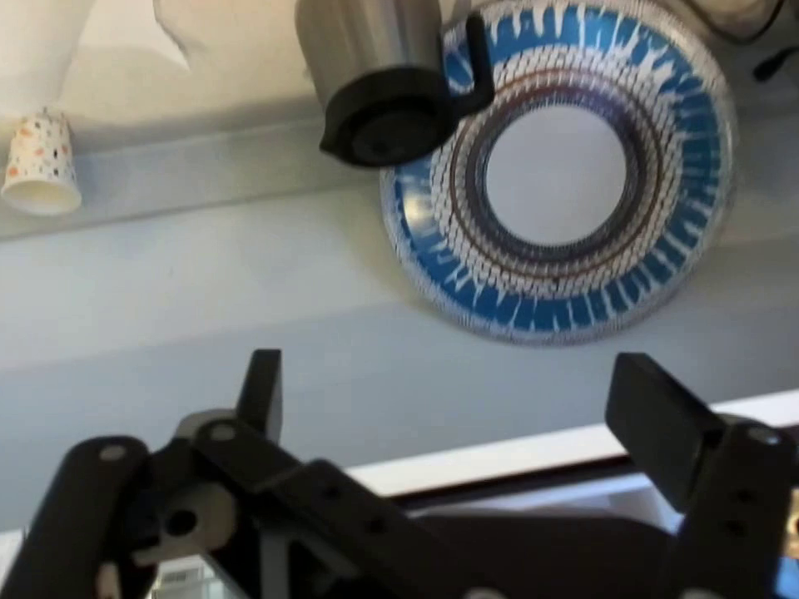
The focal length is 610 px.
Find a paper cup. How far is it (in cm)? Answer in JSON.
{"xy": [42, 192], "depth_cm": 83.2}
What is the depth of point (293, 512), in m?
0.088
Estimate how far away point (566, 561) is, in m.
0.086
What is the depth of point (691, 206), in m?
0.740
